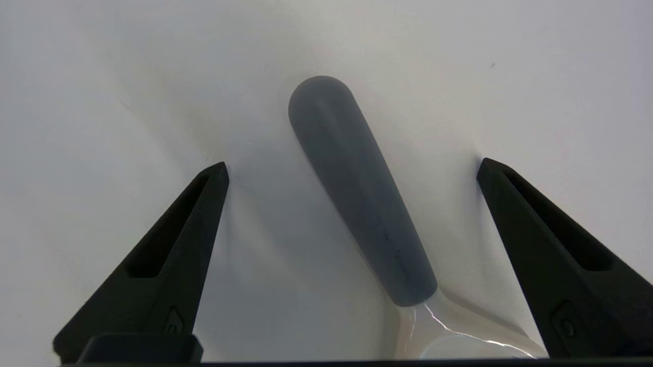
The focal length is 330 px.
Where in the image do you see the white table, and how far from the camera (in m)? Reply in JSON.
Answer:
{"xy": [102, 77], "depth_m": 0.129}

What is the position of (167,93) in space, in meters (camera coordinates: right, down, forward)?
(-0.065, -0.038, 0.130)

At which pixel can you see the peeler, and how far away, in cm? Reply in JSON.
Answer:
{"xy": [357, 193], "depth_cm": 11.3}

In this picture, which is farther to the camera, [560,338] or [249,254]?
[249,254]

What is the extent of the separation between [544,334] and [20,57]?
0.20 m

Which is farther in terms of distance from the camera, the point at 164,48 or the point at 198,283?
the point at 164,48

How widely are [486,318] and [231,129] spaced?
12.8cm

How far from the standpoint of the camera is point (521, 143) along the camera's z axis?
0.430ft

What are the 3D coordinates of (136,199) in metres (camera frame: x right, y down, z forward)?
(-0.078, 0.004, 0.131)

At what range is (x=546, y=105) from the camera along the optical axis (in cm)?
13.1

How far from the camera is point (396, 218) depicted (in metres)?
0.11

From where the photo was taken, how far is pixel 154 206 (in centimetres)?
13.1

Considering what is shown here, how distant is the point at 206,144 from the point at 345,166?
0.06 metres

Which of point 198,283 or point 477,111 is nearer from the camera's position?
point 198,283

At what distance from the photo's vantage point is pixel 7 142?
0.426ft

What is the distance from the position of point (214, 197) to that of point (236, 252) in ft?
0.11

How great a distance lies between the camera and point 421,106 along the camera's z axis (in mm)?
130

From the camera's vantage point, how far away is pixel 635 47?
131 millimetres

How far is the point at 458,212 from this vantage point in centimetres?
13.2
